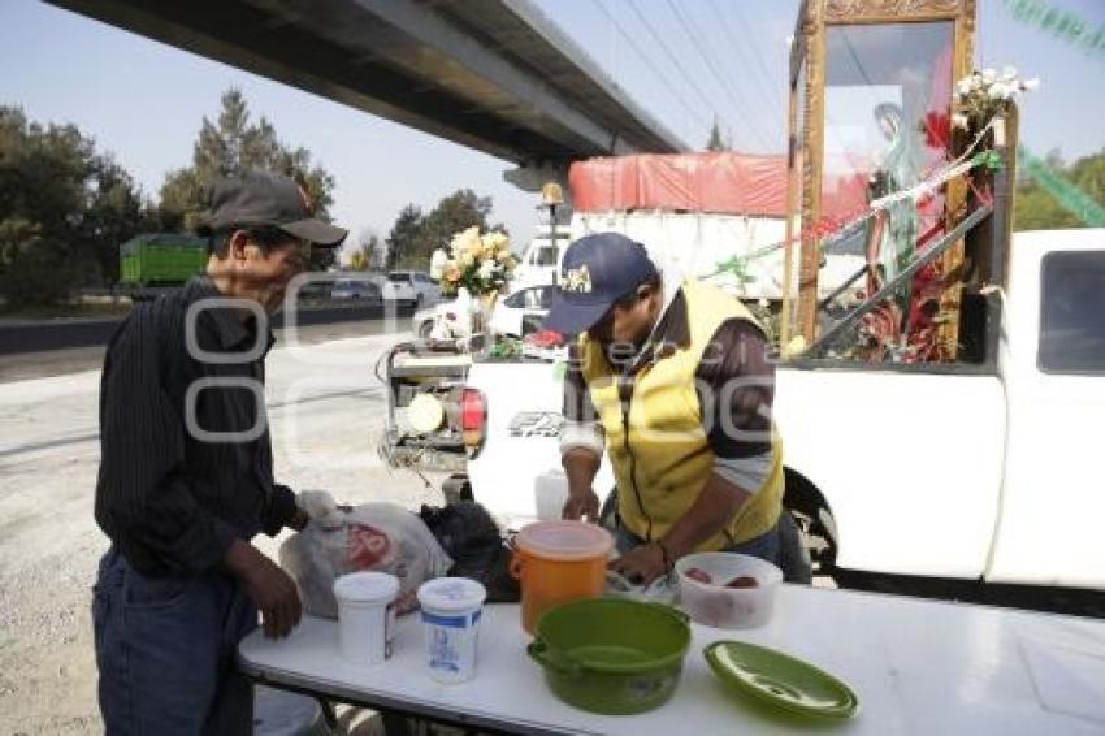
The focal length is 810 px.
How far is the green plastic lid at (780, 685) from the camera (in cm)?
166.7
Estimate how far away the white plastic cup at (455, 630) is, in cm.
171.4
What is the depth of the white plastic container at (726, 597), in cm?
199.1
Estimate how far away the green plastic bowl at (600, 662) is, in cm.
172.0
